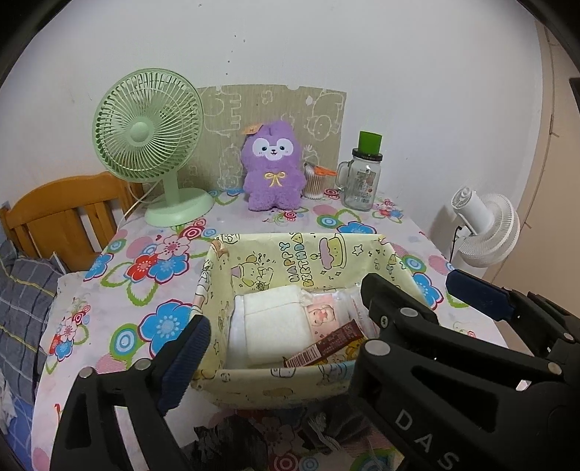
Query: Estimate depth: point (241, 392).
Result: 0.118 m.
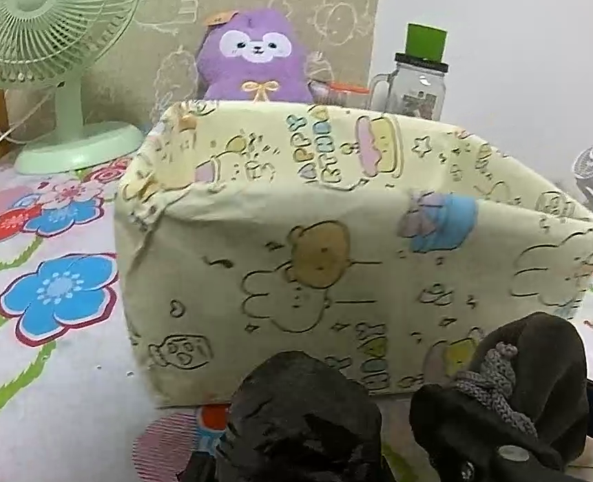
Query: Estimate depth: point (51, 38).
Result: 0.341 m.
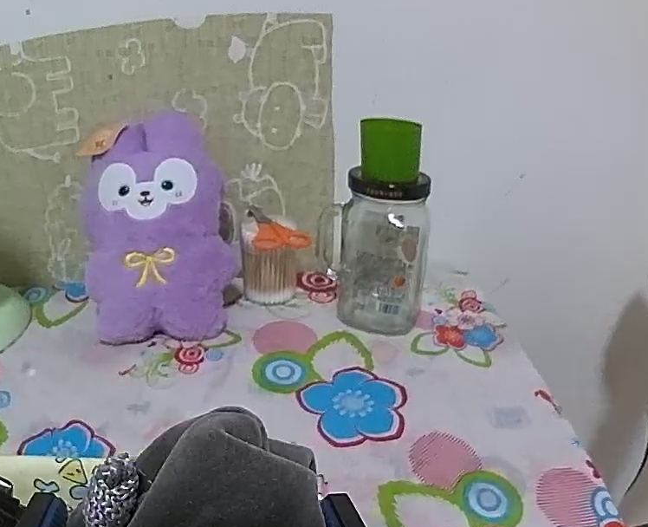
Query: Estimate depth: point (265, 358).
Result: 0.450 m.
